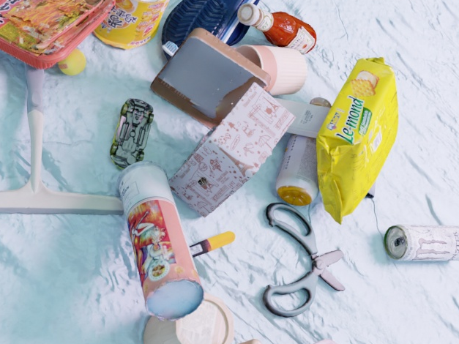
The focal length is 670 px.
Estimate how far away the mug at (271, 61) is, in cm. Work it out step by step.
Edge pixels: (242, 55), (304, 56)
True span parallel to the image plane ~ 10.2 cm
Span in pixels = sqrt((304 - 242)**2 + (56 - 55)**2) = 62 px
Distance = focal length * true span / span in pixels = 670 * 10.2 / 62 = 110.2 cm
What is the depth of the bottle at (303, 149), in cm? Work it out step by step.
Edge pixels: (314, 97), (298, 206)
True span parallel to the image plane ~ 17.5 cm
Span in pixels = sqrt((314 - 298)**2 + (206 - 97)**2) = 110 px
Distance = focal length * true span / span in pixels = 670 * 17.5 / 110 = 106.6 cm
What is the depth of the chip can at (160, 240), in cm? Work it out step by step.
Edge pixels: (132, 165), (180, 318)
True span parallel to the image plane ~ 20.1 cm
Span in pixels = sqrt((180 - 132)**2 + (318 - 165)**2) = 160 px
Distance = focal length * true span / span in pixels = 670 * 20.1 / 160 = 84.2 cm
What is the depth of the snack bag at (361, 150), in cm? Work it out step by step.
Edge pixels: (393, 70), (324, 208)
True span parallel to the image plane ~ 24.2 cm
Span in pixels = sqrt((393 - 324)**2 + (208 - 70)**2) = 154 px
Distance = focal length * true span / span in pixels = 670 * 24.2 / 154 = 105.3 cm
